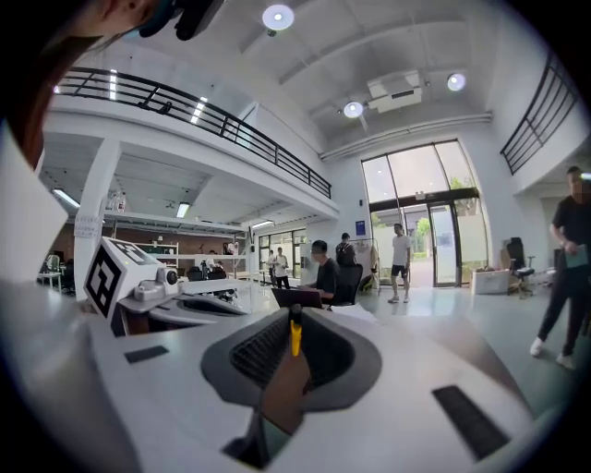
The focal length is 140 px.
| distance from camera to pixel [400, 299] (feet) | 8.4 |
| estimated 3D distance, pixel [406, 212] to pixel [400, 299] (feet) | 8.1 |
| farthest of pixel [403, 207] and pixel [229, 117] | pixel [403, 207] |
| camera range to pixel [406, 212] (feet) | 11.2 |
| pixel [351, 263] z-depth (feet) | 5.3 |
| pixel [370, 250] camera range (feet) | 11.3 |
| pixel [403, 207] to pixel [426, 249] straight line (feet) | 4.5 |
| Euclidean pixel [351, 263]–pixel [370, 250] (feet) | 7.3 |
